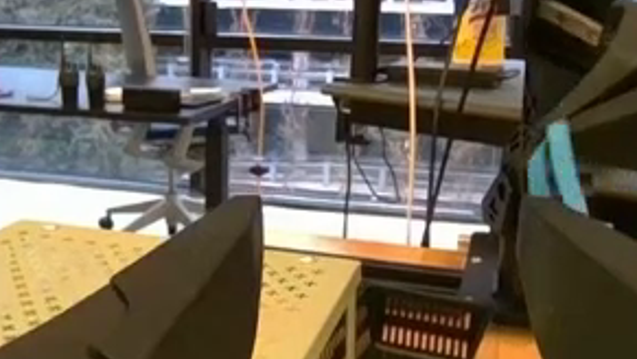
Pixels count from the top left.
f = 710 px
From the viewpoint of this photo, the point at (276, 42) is 338.0 centimetres away.
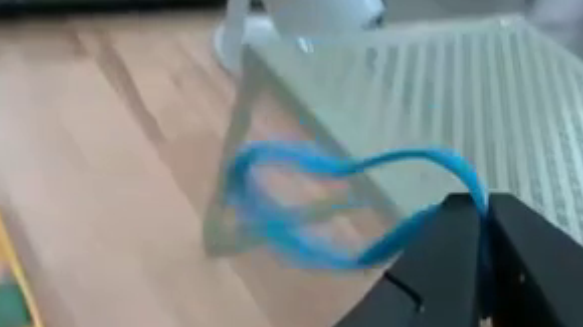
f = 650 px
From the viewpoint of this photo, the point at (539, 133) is 33.5 centimetres away.
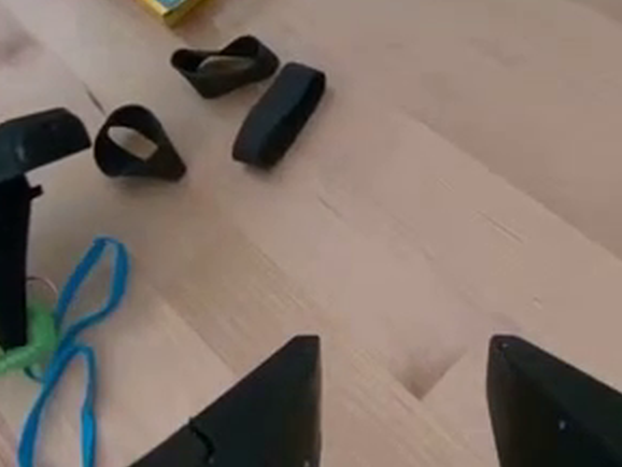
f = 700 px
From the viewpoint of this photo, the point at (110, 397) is 32.0 centimetres away.
